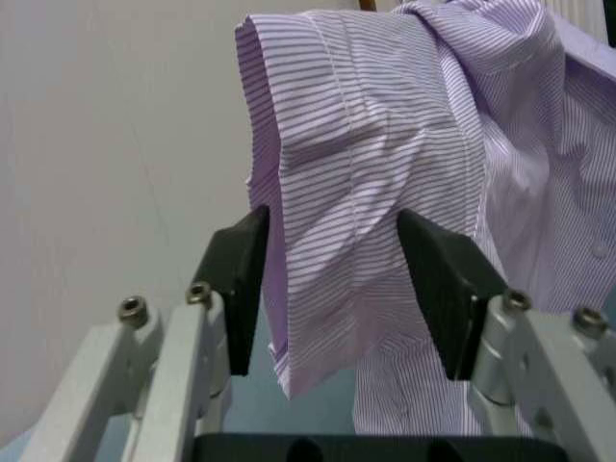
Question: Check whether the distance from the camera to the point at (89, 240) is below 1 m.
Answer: Yes.

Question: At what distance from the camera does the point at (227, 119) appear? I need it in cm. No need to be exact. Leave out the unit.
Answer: 71

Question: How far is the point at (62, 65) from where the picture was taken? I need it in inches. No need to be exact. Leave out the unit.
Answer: 19

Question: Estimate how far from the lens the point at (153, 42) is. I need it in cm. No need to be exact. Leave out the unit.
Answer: 60

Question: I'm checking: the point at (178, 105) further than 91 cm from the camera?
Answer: No.

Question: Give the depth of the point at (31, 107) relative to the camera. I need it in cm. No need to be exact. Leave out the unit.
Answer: 47

